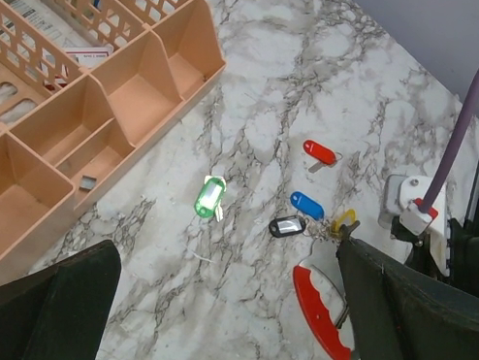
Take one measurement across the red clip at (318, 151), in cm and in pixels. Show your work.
Physical size ~ 4.9 cm
Endpoints: (304, 144), (336, 160)
Apparent size = sqrt((336 - 304)**2 + (160 - 144)**2) = 36 px
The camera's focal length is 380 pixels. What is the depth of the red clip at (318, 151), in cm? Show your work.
Distance = focal length * physical size / apparent size = 380 * 4.9 / 36 = 51.7 cm
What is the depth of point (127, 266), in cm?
35.0
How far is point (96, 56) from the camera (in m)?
0.373
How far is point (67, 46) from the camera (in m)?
0.386
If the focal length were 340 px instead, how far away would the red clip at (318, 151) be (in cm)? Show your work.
Distance = focal length * physical size / apparent size = 340 * 4.9 / 36 = 46.3 cm
